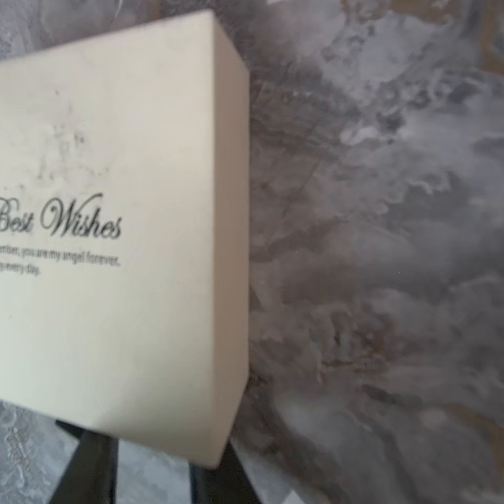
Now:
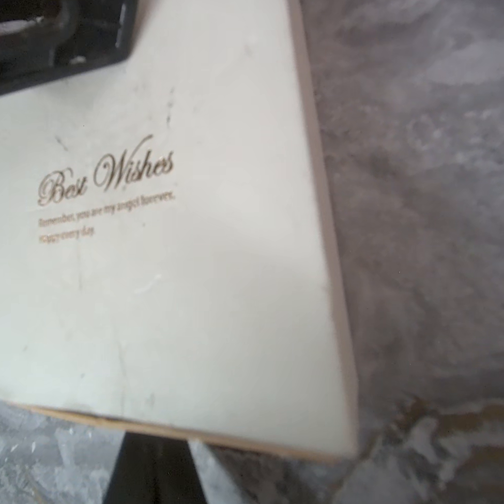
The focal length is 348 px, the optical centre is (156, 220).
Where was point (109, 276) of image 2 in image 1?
moved
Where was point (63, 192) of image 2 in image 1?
moved
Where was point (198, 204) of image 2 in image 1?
moved
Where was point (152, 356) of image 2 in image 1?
moved
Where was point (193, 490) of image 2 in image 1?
on the gripper
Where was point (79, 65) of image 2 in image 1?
moved
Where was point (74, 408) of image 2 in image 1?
moved
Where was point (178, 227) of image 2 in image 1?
moved
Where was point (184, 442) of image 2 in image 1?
on the gripper
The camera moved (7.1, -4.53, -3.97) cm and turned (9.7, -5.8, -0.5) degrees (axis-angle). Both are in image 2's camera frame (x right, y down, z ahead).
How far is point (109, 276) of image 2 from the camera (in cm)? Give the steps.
Same point in image 1: it moved, so can't triangulate
Estimated depth: about 8.3 cm
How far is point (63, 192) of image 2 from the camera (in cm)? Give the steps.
Same point in image 1: it moved, so can't triangulate
Estimated depth: about 9.3 cm
